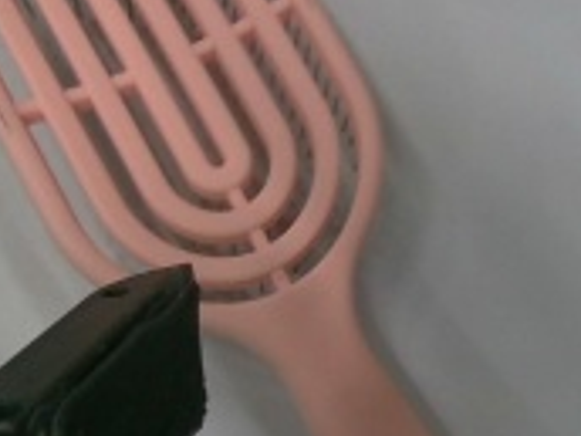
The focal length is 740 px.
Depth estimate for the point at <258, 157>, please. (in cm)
17.4 cm.

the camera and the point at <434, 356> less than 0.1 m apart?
No.

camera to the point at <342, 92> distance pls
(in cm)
16.4 cm.

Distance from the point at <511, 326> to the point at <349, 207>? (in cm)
5.5 cm.

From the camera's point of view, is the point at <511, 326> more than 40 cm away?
No.

